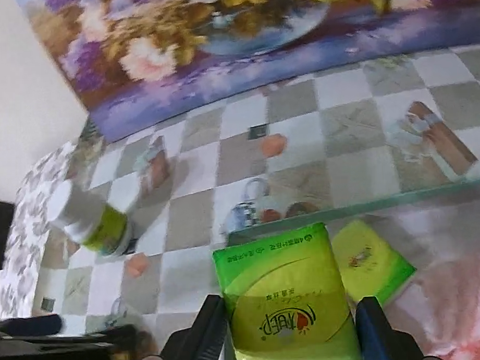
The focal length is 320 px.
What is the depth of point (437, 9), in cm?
29.5
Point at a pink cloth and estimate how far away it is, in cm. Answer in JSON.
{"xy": [451, 310], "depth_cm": 16.4}
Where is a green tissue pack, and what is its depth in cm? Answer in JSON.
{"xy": [292, 324], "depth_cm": 11.0}
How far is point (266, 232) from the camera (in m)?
0.269
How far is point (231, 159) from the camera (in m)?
0.351
